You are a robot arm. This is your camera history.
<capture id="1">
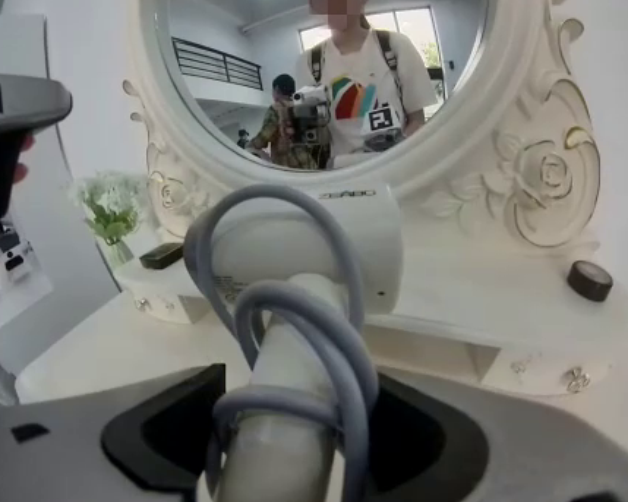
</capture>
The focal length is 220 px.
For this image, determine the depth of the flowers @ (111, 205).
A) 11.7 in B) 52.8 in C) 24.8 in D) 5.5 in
A)
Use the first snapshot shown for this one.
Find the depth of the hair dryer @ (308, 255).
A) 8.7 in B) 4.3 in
B)
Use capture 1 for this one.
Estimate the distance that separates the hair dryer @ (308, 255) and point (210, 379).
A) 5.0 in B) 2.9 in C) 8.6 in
B)
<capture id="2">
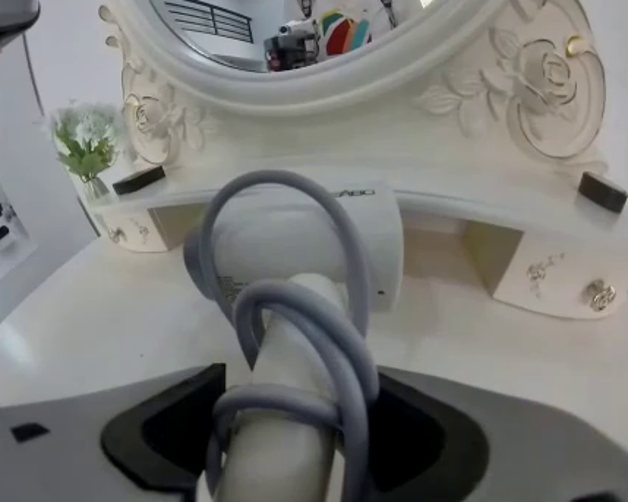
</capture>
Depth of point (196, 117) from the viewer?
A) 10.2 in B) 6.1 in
A)
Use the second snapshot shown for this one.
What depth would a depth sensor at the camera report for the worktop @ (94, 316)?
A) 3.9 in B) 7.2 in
B)
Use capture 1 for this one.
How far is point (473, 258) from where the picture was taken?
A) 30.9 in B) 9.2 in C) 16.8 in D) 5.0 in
B)
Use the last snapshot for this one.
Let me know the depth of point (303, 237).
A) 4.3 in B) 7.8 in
A)
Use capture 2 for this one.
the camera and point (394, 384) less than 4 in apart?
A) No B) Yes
B)
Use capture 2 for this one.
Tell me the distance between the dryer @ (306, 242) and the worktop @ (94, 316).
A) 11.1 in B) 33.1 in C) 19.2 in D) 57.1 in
A)
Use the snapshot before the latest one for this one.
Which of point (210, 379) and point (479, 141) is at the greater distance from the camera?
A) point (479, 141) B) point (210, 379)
A)
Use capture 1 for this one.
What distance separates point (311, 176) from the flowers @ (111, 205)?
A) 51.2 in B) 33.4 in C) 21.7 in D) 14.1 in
D)
